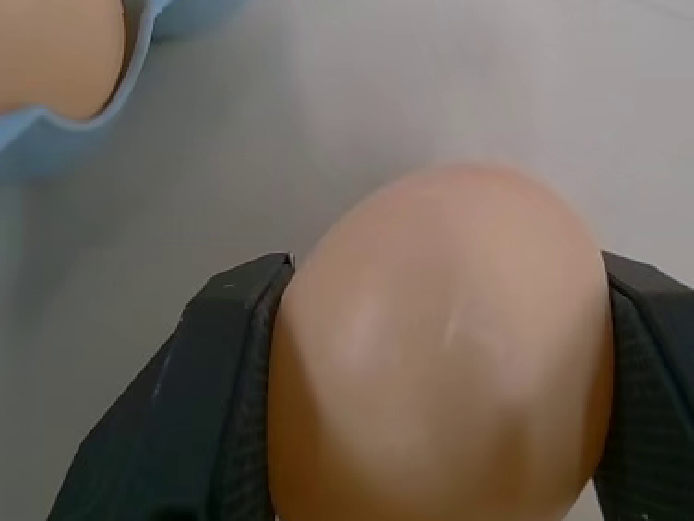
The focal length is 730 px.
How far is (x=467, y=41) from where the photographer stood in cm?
16.5

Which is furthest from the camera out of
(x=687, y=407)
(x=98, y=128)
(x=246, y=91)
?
(x=246, y=91)

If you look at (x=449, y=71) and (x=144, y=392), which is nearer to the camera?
(x=144, y=392)

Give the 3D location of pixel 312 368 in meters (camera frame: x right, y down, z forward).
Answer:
(-0.003, 0.011, 0.077)

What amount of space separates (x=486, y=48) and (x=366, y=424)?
0.116m

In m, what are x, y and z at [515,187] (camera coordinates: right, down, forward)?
(0.020, -0.009, 0.087)

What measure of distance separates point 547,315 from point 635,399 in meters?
0.012

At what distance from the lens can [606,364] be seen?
0.079 m

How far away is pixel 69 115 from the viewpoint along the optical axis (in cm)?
11.6

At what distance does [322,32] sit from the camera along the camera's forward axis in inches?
6.46

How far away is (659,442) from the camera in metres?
0.068

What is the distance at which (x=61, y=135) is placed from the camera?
11.7 cm

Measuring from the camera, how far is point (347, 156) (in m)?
0.143

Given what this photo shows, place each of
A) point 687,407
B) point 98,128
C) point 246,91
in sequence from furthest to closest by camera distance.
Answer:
1. point 246,91
2. point 98,128
3. point 687,407

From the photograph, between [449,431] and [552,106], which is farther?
[552,106]

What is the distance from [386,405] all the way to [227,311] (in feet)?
0.064

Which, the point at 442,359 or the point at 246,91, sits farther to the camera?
the point at 246,91

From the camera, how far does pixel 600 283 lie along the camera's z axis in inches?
3.22

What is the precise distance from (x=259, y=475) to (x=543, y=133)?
102mm

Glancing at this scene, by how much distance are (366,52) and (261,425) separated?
0.350 ft

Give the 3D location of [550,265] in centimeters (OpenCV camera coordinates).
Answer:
(2.2, 0.0, 7.8)

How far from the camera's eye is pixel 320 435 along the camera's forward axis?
0.076m
